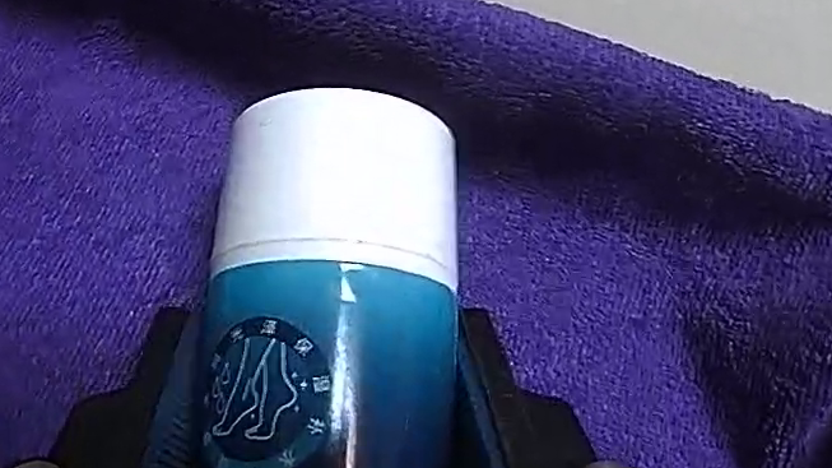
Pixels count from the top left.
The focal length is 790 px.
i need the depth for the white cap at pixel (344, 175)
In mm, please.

103 millimeters

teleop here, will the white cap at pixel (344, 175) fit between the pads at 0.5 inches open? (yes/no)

no

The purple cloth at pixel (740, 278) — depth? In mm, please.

119 millimeters

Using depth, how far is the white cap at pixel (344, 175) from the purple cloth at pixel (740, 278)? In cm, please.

7.3 centimeters

